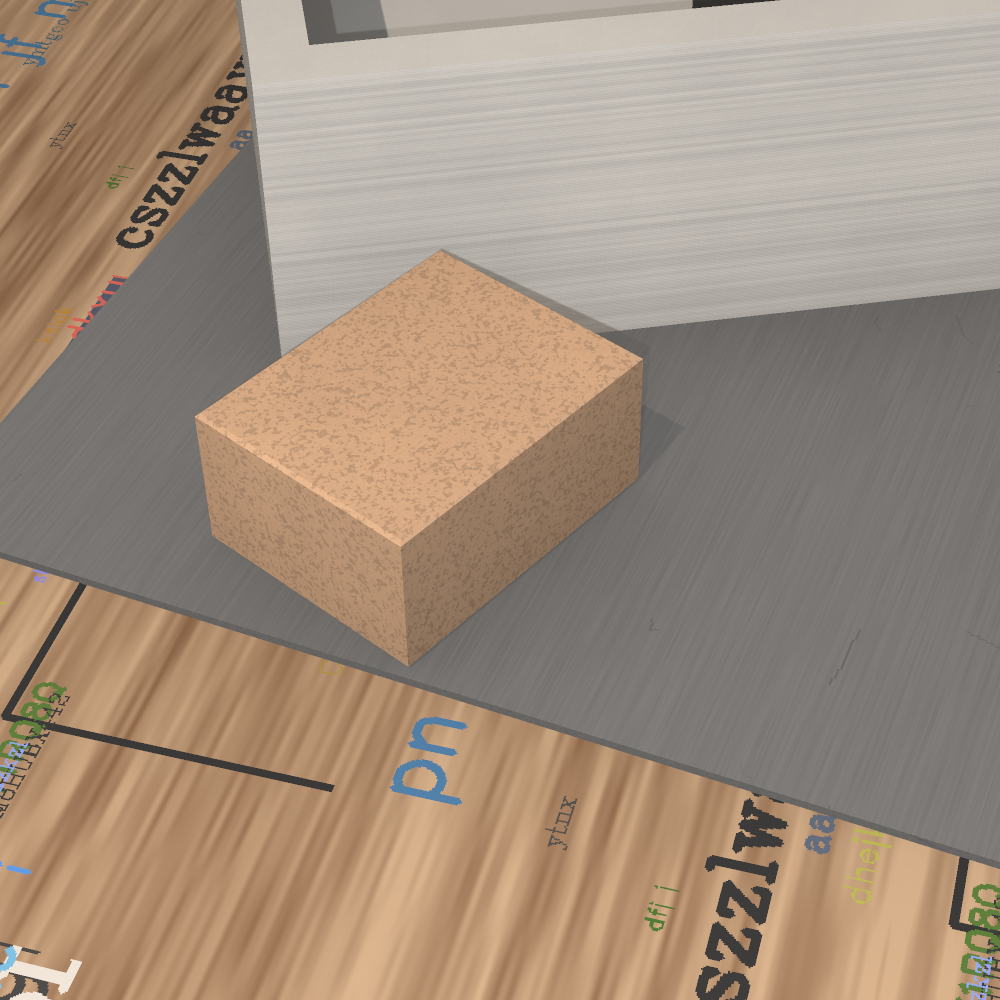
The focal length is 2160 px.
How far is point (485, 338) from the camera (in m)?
0.44
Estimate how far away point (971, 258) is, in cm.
50.1
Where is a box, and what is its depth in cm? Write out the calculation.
Position in the image: (421, 452)
Opposite edges: (266, 570), (570, 320)
Span in the image = sqrt((570 - 266)**2 + (570 - 320)**2) = 394 px
True span ~ 8.1 cm
Depth = focal length * true span / span in the image = 2160 * 8.1 / 394 = 44.4 cm
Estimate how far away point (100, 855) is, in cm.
39.5
